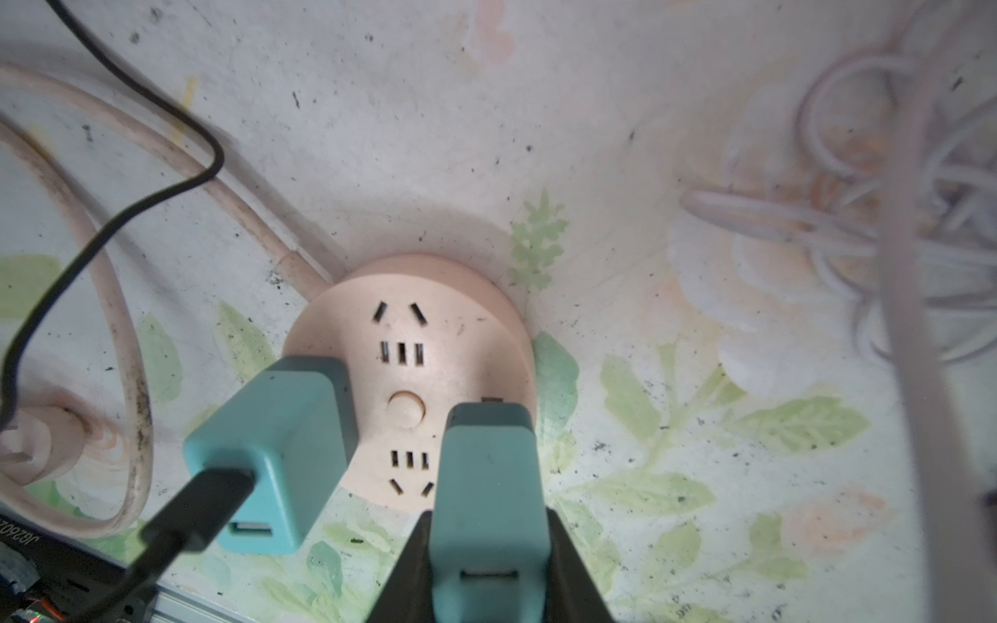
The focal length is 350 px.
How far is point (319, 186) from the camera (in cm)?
13.4
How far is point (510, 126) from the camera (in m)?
0.122
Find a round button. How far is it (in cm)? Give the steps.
Pixel: (406, 410)
Endpoints: (387, 404), (423, 416)
Span in pixels = sqrt((423 - 387)^2 + (416 - 404)^2) = 38 px
True span: about 1.4 cm
Depth = focal length * true span / span in pixels = 350 * 1.4 / 38 = 12.9 cm
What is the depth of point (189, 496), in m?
0.081
